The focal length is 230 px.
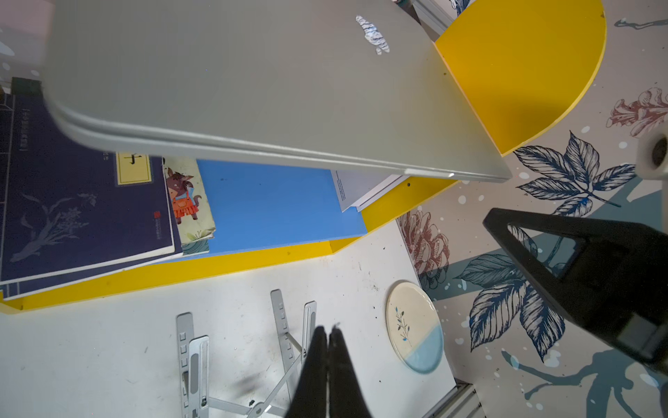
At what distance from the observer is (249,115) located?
0.244 ft

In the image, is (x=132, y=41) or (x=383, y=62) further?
(x=383, y=62)

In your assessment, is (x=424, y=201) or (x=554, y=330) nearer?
(x=424, y=201)

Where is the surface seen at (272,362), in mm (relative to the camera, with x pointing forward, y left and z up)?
(422, 103, -266)

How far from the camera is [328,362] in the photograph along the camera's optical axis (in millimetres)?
76

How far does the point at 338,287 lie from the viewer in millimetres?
564

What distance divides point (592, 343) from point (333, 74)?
0.74 m

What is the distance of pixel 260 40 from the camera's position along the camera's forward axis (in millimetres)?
95

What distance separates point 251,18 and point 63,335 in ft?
1.45

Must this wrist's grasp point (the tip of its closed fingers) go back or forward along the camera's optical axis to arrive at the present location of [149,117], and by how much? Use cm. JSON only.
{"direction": "back", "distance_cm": 3.9}

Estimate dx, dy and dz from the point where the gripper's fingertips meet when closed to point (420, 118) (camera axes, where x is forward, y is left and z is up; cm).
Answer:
(5.7, -5.8, 10.3)

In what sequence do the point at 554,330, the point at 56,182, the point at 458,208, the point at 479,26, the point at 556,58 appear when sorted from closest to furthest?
1. the point at 56,182
2. the point at 556,58
3. the point at 479,26
4. the point at 554,330
5. the point at 458,208

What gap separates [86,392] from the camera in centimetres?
29.6

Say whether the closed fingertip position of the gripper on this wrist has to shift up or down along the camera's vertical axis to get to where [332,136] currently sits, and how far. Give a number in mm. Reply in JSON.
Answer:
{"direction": "up", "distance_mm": 76}

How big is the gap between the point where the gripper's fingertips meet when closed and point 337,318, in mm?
475

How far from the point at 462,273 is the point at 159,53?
80.8 centimetres

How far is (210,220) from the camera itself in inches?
12.34

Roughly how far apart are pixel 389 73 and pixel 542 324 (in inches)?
27.55

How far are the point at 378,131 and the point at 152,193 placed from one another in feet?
0.89

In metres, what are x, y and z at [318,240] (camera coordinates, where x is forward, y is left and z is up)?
(0.421, 0.021, -0.061)

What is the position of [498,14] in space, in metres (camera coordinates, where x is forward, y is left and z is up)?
(0.302, -0.217, 0.229)

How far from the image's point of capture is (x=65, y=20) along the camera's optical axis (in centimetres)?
5.6

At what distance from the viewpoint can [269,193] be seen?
40.0 cm

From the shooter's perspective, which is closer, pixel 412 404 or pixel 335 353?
pixel 335 353

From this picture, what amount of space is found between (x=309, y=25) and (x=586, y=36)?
306mm

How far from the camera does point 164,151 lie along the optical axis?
61 mm

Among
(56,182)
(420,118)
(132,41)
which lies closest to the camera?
(132,41)
